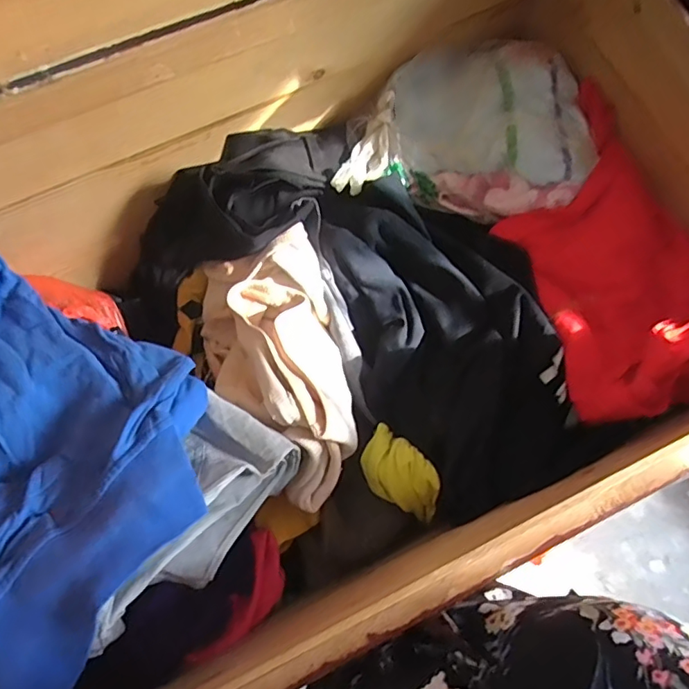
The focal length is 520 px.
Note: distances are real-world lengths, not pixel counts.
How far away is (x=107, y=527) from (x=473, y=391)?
314 mm

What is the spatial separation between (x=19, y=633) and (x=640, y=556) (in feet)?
4.758

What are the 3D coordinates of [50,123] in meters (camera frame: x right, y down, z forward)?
(-0.234, -0.175, 0.414)

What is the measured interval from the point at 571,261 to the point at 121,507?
434mm

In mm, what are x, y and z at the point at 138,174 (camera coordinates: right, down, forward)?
(-206, -171, 523)

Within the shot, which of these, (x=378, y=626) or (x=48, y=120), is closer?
(x=378, y=626)

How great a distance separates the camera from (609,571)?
4.321 ft

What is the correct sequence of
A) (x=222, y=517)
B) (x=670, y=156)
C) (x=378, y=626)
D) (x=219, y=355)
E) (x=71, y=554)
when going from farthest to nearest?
(x=219, y=355) → (x=670, y=156) → (x=222, y=517) → (x=71, y=554) → (x=378, y=626)

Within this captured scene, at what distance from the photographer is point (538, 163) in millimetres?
498

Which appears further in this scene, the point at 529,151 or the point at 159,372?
the point at 529,151

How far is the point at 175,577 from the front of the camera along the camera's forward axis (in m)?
0.385

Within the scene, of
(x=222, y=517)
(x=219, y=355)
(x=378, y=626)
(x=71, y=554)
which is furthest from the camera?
(x=219, y=355)

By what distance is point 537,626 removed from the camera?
28.3 centimetres

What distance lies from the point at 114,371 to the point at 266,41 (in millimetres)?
308

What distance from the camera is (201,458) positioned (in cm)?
44.2

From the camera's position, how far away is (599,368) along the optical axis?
0.439 metres

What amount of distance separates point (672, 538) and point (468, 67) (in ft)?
4.443

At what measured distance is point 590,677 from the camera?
0.778ft

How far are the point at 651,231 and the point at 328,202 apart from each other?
31.4 centimetres

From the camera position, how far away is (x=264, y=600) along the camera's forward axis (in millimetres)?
452

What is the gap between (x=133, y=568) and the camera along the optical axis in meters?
0.334

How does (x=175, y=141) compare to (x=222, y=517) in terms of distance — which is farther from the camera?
(x=175, y=141)

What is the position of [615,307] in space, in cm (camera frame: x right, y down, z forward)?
(24.4, -3.3, 47.1)
